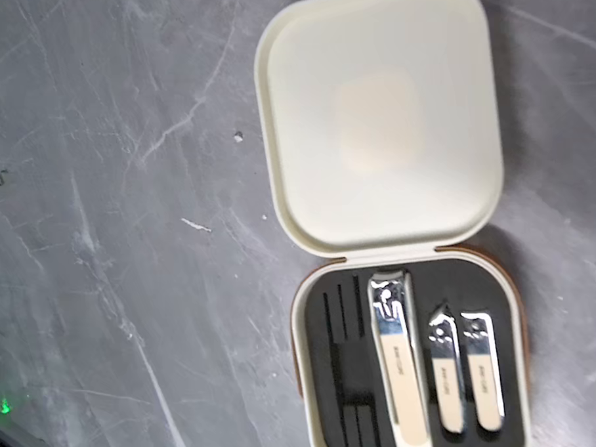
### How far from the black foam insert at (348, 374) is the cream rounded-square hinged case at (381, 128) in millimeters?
Taking depth into account, the cream rounded-square hinged case at (381, 128) and the black foam insert at (348, 374) are 112 mm apart.

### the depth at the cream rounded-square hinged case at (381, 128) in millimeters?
By my estimate, the cream rounded-square hinged case at (381, 128) is 205 mm from the camera.

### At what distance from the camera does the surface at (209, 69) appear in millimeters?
In this image, the depth of the surface at (209, 69) is roughly 245 mm.

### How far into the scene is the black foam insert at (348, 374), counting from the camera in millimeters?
The camera sees the black foam insert at (348, 374) at a depth of 213 mm.

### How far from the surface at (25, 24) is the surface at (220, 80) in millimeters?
From the surface at (220, 80) to the surface at (25, 24) it is 130 mm.

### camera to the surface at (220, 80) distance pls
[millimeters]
In camera coordinates, the surface at (220, 80) has a depth of 242 mm.

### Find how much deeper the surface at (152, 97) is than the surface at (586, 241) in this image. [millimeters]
The distance from the camera to the surface at (152, 97) exceeds that to the surface at (586, 241) by 91 mm.

